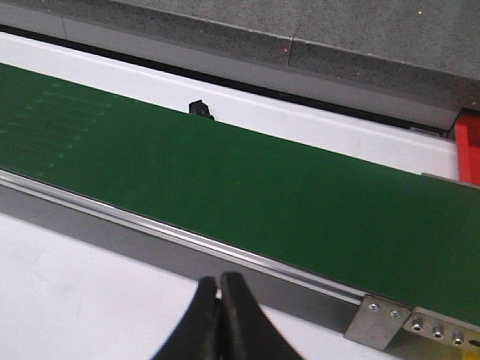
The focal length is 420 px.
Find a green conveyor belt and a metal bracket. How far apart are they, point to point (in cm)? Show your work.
Green conveyor belt: pixel (397, 235), depth: about 34.7 cm
Metal bracket: pixel (380, 318), depth: about 31.9 cm
Difference in the image plane: about 6.5 cm
Depth difference = 34.7 - 31.9 = 2.8 cm
Distance = sqrt(difference in the image plane^2 + depth difference^2) = sqrt(6.5^2 + 2.8^2) = 7.1 cm
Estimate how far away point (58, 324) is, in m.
0.355
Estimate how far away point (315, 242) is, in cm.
33.8
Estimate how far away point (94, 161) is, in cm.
39.3
